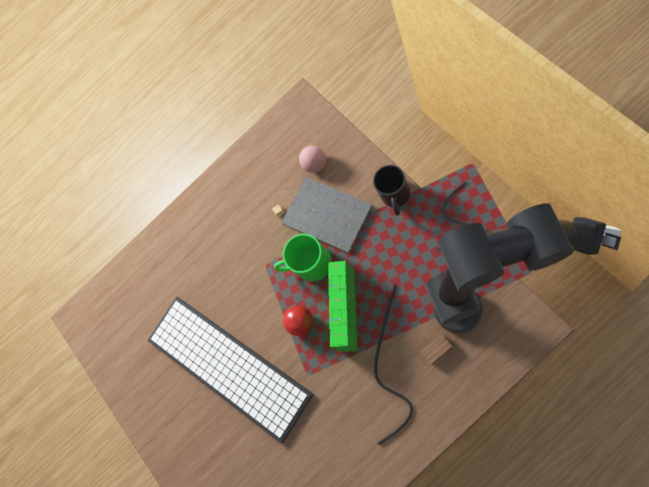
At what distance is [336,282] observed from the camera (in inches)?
55.12

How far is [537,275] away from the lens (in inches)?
80.10

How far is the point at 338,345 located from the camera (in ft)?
4.46

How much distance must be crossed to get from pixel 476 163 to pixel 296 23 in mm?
962

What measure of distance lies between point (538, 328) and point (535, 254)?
0.38 metres

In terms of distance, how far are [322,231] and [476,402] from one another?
0.52 m

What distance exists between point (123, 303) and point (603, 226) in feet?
3.79

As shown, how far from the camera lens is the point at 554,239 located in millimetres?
1010

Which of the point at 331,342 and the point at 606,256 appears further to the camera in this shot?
the point at 606,256

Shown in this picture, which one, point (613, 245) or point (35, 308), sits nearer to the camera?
point (613, 245)

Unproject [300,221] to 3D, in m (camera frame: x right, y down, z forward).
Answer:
(-0.059, -0.055, 1.548)

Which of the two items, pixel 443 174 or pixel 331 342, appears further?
pixel 443 174

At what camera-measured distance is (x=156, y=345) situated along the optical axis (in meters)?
1.56

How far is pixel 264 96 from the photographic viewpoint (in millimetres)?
2506

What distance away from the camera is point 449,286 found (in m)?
1.12

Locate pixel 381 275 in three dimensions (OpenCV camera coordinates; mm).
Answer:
(133, 75, 1469)

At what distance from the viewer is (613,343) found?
1.92 m
